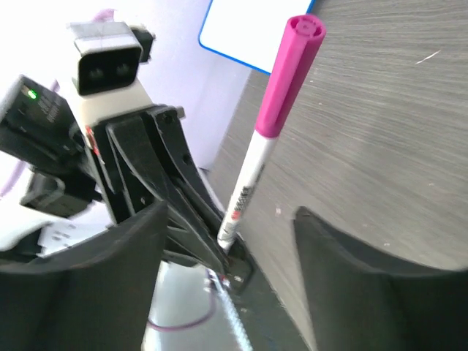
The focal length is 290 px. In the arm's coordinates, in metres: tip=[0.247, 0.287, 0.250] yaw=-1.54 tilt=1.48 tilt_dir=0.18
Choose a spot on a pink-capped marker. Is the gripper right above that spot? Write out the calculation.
Pink-capped marker: pixel (304, 32)
Where the gripper would land: (234, 210)
Error right in the image ≈ 0.086 m
Error up in the image ≈ 0.020 m
Image right, in the arm's axes = (cos(yaw), sin(yaw)) = (cos(-1.54), sin(-1.54)) = (0.031, -1.000)
Image up, in the arm's axes = (-sin(yaw), cos(yaw)) = (1.000, 0.031)
Move = error right × image right + error up × image up = 0.086 × (0.031, -1.000) + 0.020 × (1.000, 0.031) = (0.023, -0.085) m
Target = tip + move = (0.247, 0.287) + (0.023, -0.085) = (0.270, 0.202) m
Distance to move = √(0.023² + (-0.085)²) = 0.088 m
Lined up (within 0.02 m)? 0.088 ≥ 0.02, so no
